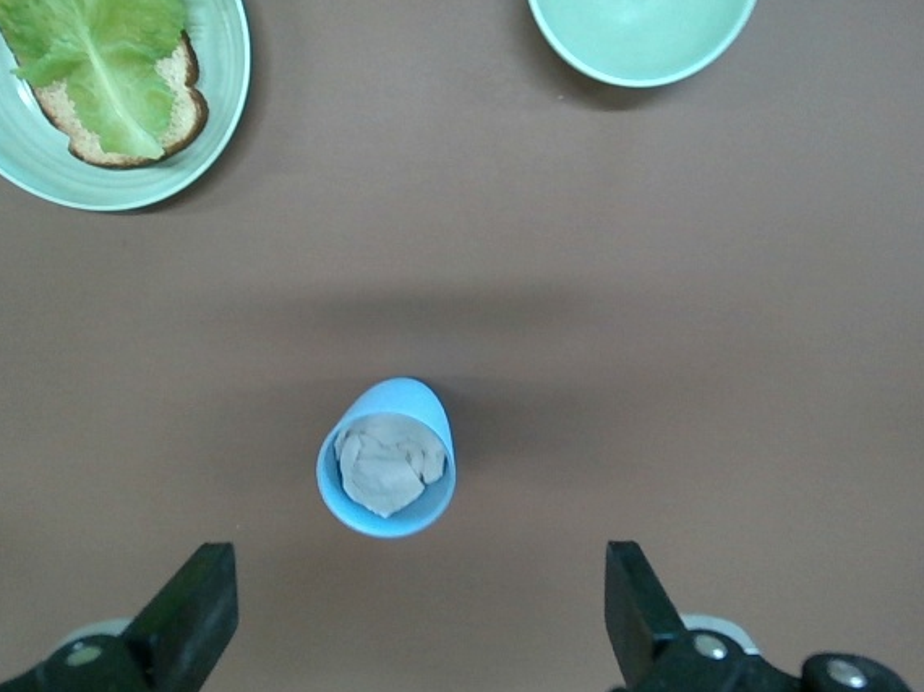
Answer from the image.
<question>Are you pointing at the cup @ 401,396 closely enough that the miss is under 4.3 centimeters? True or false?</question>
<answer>true</answer>
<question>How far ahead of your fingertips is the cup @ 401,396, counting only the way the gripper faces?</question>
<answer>Close to 8.8 inches.</answer>
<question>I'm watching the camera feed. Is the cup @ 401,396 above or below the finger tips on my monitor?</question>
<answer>The cup @ 401,396 appears above the finger tips in the image.</answer>
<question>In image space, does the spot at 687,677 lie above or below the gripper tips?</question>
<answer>The spot at 687,677 appears below the gripper tips in the photo.</answer>
